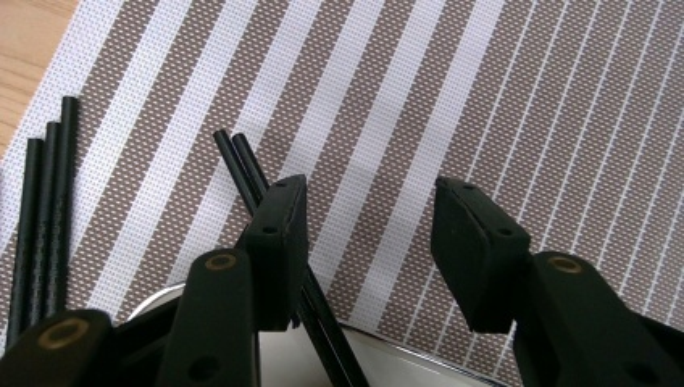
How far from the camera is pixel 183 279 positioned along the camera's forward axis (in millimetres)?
129

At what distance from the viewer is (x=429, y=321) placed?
0.135m

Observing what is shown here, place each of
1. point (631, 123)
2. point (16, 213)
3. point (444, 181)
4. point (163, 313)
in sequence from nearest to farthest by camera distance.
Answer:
point (163, 313), point (444, 181), point (16, 213), point (631, 123)

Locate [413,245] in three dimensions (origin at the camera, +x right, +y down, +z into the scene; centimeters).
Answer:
(2.8, 2.0, 13.6)

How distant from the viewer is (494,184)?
0.459 feet

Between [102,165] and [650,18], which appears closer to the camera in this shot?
[102,165]

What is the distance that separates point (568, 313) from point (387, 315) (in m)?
0.084

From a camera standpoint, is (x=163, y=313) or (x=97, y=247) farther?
(x=97, y=247)

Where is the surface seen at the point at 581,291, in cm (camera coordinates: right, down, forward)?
(4.3, 1.7, 6.2)

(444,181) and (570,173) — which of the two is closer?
(444,181)

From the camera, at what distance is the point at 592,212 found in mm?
143

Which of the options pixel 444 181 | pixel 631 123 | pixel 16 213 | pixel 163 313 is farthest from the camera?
pixel 631 123

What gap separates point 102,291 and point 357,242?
9.5cm

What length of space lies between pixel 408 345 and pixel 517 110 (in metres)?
0.103

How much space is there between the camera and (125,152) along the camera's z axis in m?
0.130

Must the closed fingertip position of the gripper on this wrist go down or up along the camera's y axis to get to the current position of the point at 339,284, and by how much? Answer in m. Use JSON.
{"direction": "down", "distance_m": 0.028}

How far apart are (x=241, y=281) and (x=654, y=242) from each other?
0.170m

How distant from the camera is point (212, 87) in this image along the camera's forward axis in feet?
0.436

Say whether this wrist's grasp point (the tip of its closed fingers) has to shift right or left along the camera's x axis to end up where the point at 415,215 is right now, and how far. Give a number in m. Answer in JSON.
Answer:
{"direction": "right", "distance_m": 0.020}

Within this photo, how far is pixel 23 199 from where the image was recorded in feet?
0.401

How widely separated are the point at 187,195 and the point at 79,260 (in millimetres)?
45

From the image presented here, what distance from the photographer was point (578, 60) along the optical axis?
14.5 cm

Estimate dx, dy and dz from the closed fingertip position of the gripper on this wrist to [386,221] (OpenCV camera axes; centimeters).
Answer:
(0.9, 0.4, 2.3)

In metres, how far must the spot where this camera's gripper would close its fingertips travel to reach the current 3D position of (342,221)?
0.024

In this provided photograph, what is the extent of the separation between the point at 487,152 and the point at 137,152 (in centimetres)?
13.5

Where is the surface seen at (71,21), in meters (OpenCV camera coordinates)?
(-0.100, -0.064, 0.130)

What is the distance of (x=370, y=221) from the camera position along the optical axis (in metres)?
0.135
